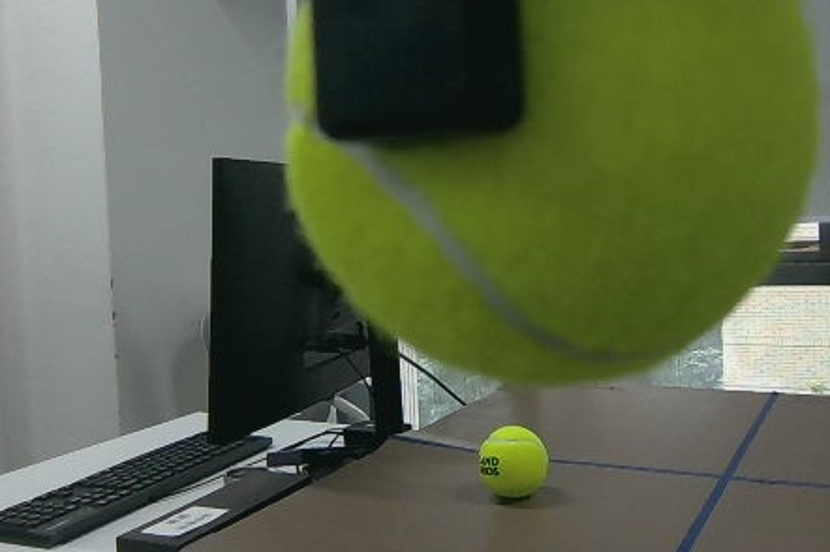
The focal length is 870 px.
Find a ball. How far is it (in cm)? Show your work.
Location: (515, 457)
Opposite edges: (513, 427), (513, 498)
Span in pixels = 498 − 427 = 71 px
Physical span ≈ 6.8 cm
Depth = focal length × physical span ÷ span in pixels = 870 × 6.8 ÷ 71 = 83.3 cm
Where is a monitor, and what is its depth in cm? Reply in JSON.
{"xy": [290, 344], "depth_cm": 109.0}
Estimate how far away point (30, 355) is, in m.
2.30
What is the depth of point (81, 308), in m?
2.24
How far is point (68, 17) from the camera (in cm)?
221.1
